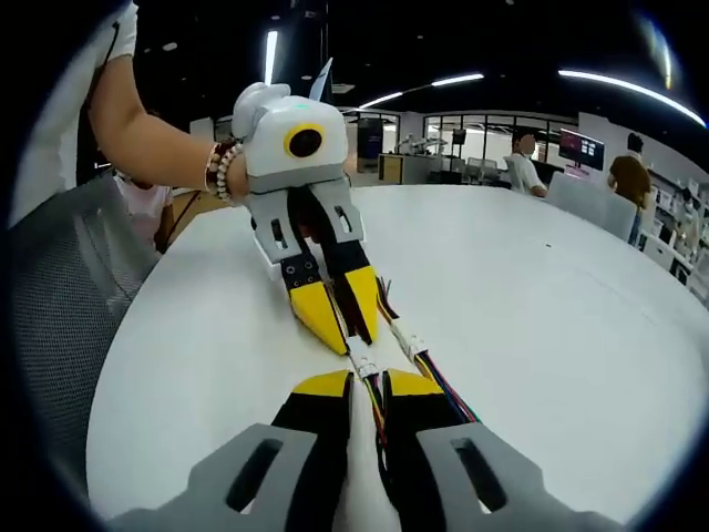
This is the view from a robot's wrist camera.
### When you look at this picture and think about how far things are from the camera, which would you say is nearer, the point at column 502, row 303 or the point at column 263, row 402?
the point at column 263, row 402

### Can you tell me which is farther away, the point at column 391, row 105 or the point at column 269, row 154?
the point at column 391, row 105

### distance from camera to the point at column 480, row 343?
5.6 inches

